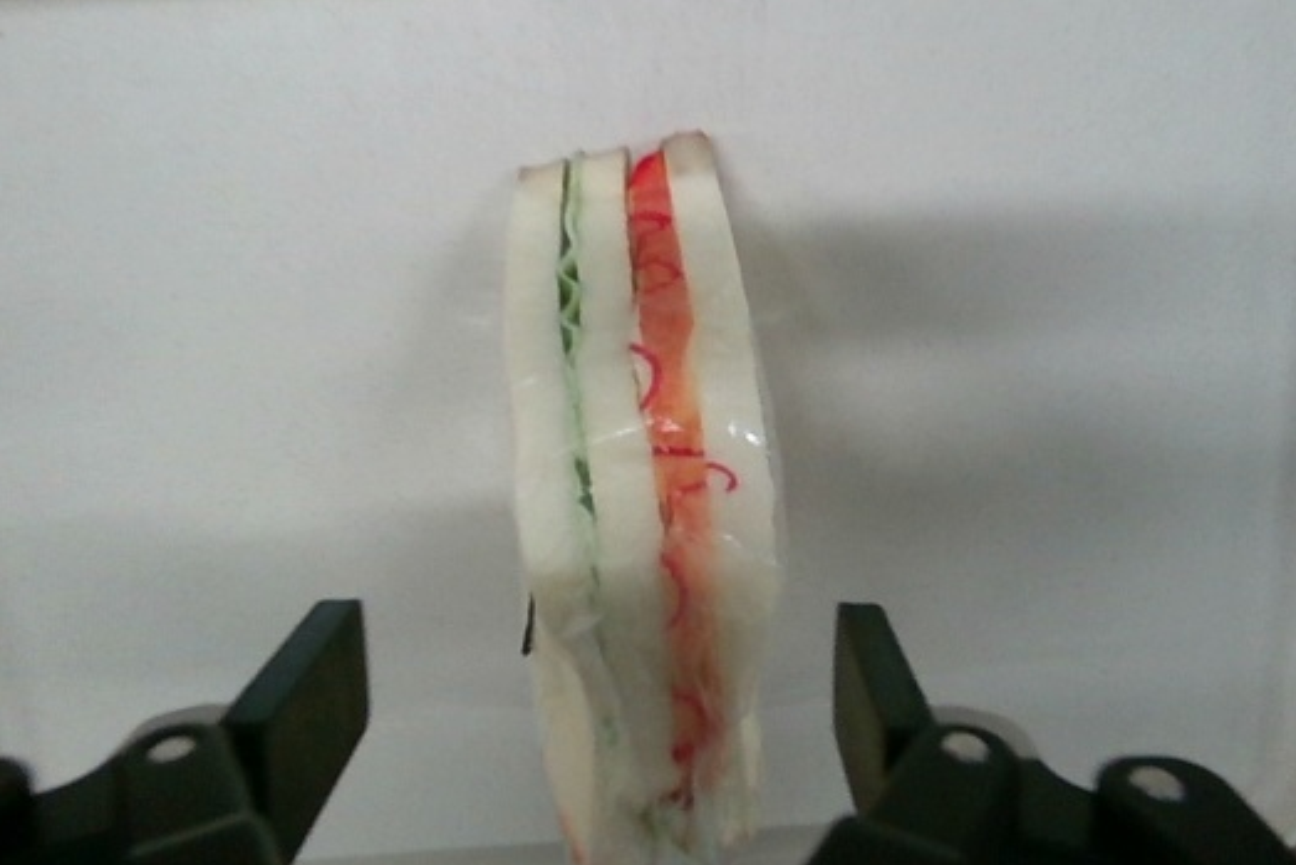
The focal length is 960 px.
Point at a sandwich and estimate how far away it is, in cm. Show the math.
Location: (643, 558)
Endpoints: (518, 531), (780, 509)
Apparent span = √((780 - 518)² + (531 - 509)²) = 263 px
Real span ≈ 4.9 cm
Depth = focal length × real span / apparent span = 960 × 4.9 / 263 = 17.9 cm
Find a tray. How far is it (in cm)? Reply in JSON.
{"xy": [177, 261], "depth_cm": 23.5}
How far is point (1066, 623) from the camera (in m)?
0.26
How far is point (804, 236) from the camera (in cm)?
23.6
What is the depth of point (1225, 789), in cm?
10.1
